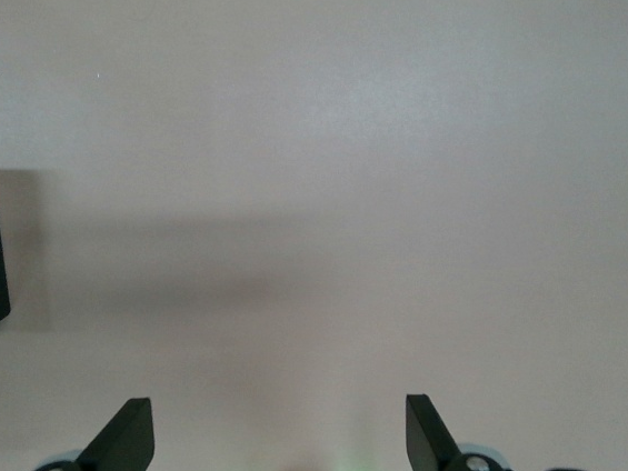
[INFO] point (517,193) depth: 62.7 cm
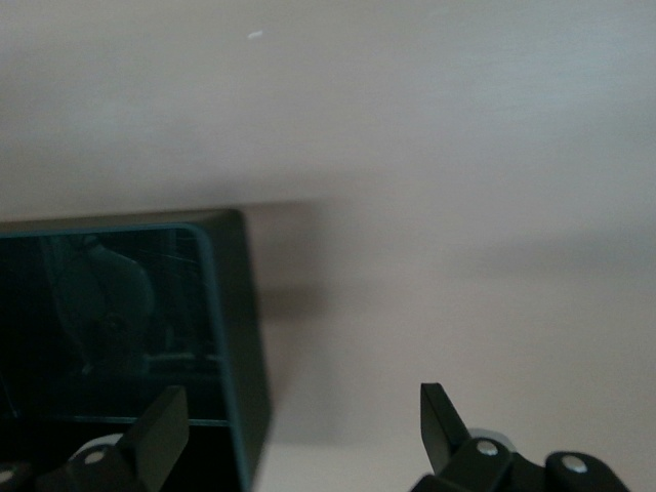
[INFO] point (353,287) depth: 34.5 cm
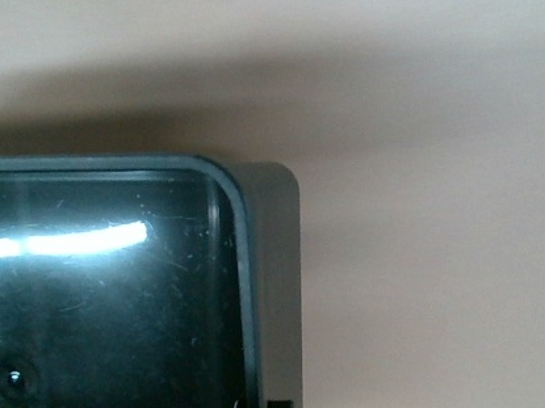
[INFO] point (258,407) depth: 13.5 cm
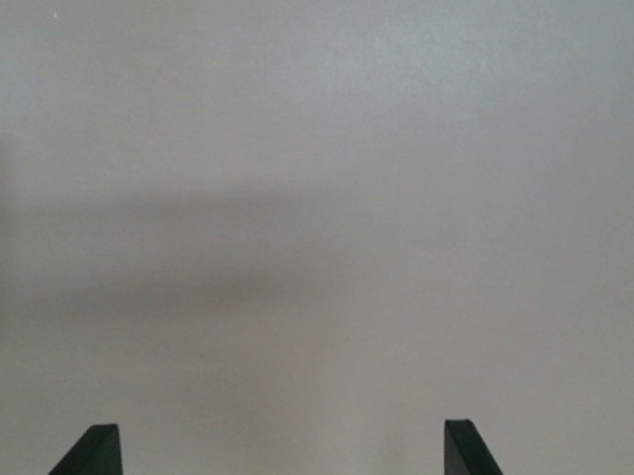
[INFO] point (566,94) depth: 60.2 cm
